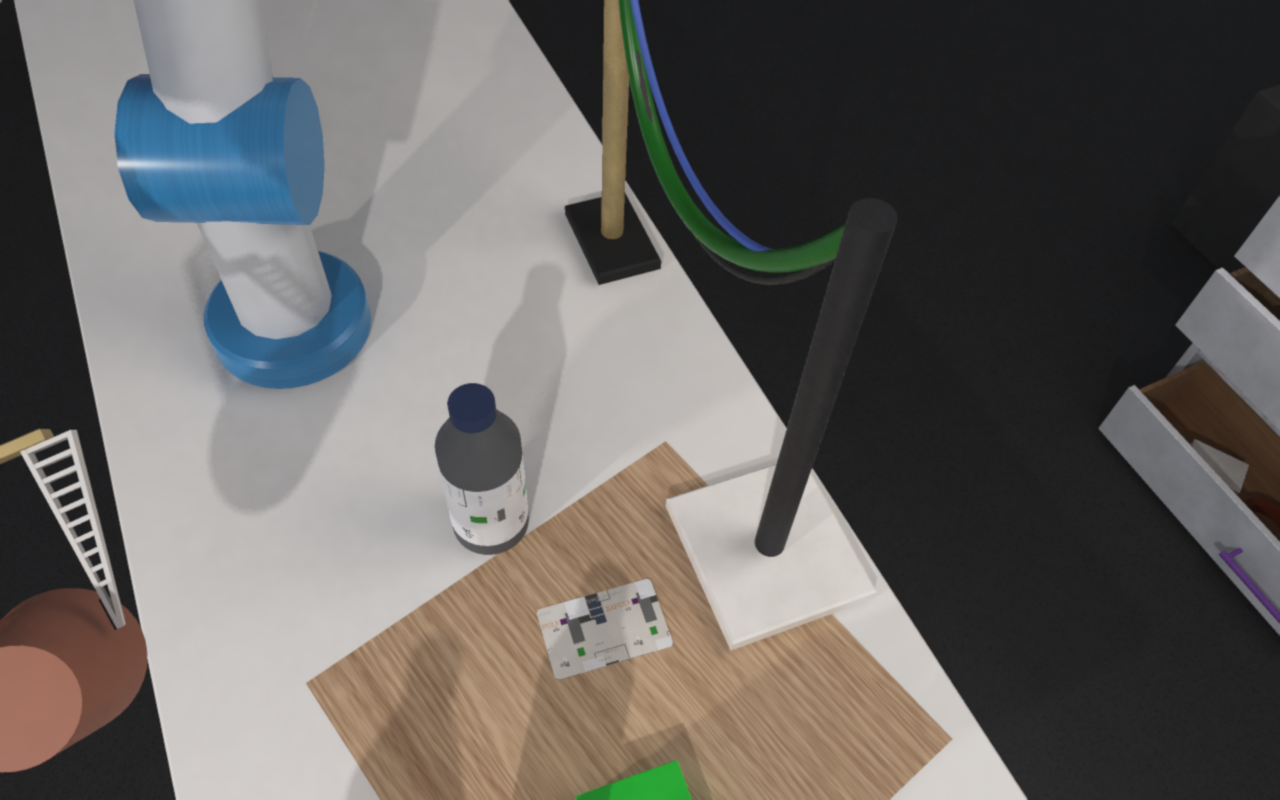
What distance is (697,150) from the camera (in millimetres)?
2133

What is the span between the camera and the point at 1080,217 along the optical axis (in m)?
2.06

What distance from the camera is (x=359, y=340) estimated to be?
0.84 meters

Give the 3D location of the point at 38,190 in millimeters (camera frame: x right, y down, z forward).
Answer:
(-1177, -410, 1988)

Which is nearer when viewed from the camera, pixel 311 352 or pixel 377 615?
pixel 377 615

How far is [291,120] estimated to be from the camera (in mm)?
673

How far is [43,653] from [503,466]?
29.3cm

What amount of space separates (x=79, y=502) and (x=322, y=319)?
37.1 cm

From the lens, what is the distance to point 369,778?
656 millimetres

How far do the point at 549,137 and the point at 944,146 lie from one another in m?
1.40

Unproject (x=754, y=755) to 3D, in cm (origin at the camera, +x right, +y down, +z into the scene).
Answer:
(7.6, 23.6, 67.4)

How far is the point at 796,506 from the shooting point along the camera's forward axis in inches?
26.98

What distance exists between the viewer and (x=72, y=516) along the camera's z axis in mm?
1586

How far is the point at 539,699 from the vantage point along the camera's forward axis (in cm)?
69.0

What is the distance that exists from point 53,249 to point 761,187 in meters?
1.37

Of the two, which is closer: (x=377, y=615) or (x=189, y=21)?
(x=189, y=21)

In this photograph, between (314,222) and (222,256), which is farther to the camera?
(314,222)
